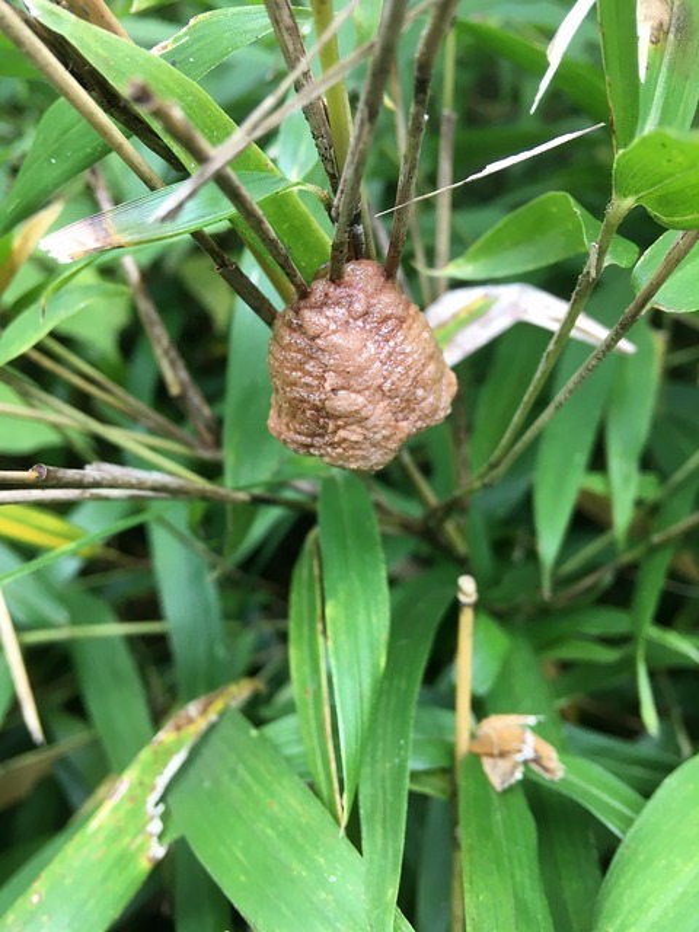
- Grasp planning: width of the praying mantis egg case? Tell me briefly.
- Something like 2.6 cm.
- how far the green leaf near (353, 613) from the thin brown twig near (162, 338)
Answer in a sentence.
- My estimate is 7.2 cm.
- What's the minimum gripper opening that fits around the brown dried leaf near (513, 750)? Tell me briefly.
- 1.3 cm wide.
